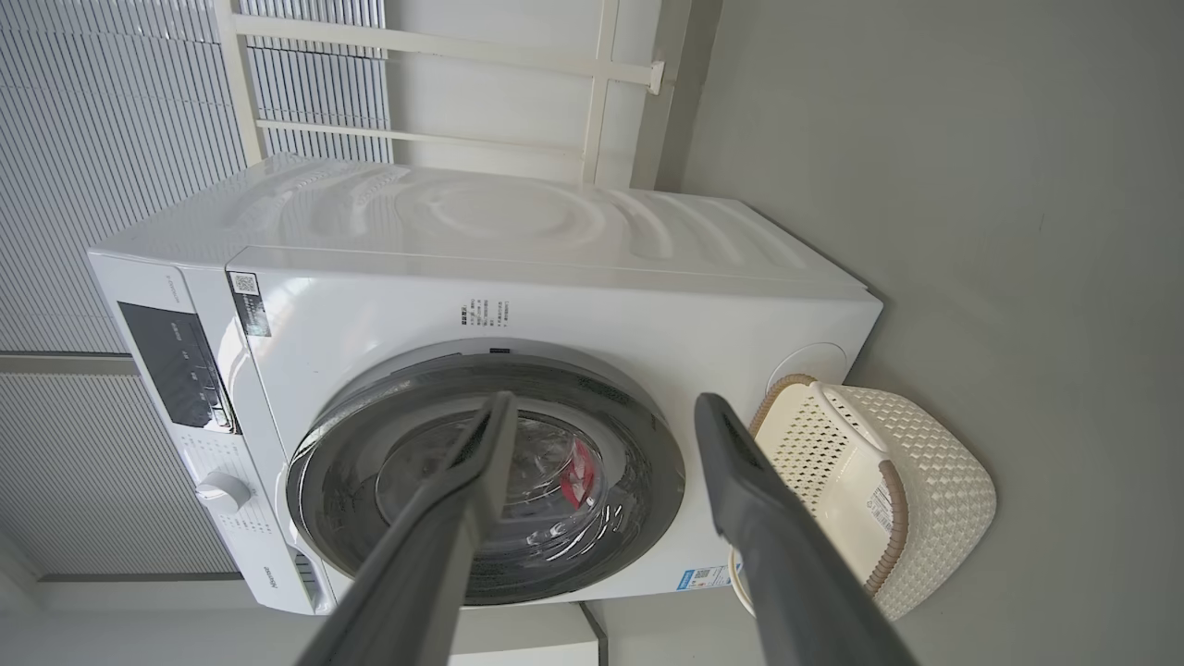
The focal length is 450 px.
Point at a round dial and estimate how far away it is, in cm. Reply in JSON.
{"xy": [221, 493], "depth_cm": 51.7}
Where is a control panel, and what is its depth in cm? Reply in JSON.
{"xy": [175, 360], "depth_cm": 44.2}
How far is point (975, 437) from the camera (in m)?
0.41
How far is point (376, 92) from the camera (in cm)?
101.4
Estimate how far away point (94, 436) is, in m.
1.27
